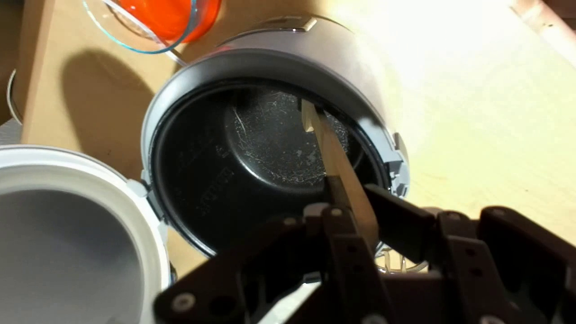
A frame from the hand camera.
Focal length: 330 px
(1) Let me know the depth of the spot at pixel column 119, row 45. Report lengths in millimeters.
Solution: 520 millimetres
(2) Checking: how far is the raised lid seen at column 67, row 257 from the spot at pixel column 555, row 73 in millimeters?
Solution: 565 millimetres
(3) Which one is more in the foreground, the spot at pixel column 555, row 73 or the raised lid seen at column 67, row 257?
Solution: the raised lid seen at column 67, row 257
